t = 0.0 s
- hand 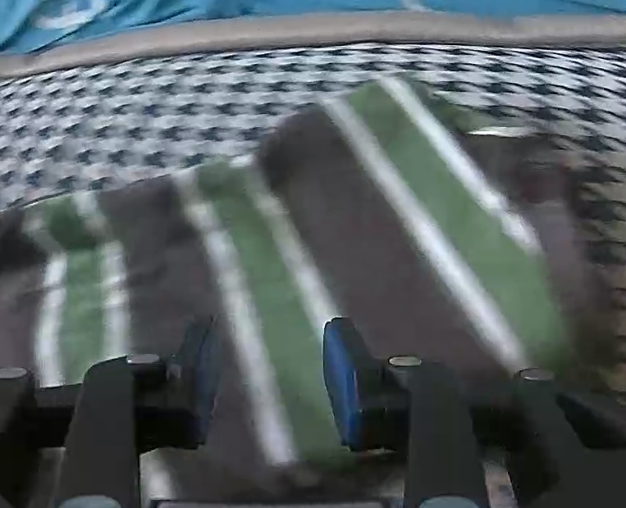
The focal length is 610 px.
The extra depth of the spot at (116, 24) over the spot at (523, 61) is 11 cm.
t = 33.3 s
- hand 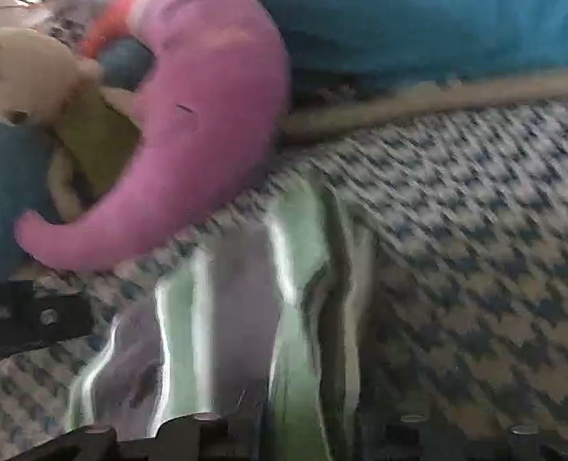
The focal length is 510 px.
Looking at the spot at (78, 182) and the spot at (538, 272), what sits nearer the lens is the spot at (538, 272).
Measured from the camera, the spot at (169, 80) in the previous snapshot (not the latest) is 37 cm away.
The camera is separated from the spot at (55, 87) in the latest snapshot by 48 cm.
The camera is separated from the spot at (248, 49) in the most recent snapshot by 40 cm.
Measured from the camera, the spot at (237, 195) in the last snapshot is 40 cm away.
